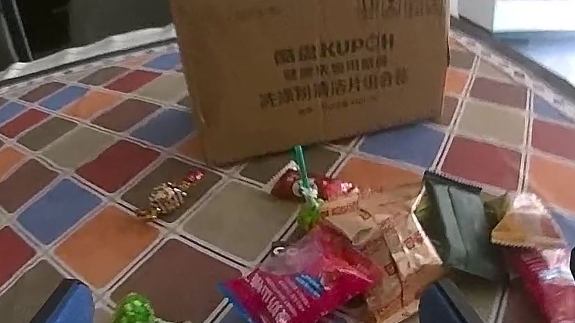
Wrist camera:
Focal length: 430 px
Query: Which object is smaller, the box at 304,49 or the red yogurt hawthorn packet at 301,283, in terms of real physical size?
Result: red yogurt hawthorn packet
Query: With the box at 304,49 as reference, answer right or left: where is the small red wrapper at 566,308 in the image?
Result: right
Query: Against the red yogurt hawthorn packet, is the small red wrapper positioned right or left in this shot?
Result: right
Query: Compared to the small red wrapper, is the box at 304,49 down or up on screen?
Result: up
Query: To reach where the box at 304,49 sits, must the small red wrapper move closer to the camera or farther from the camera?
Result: farther
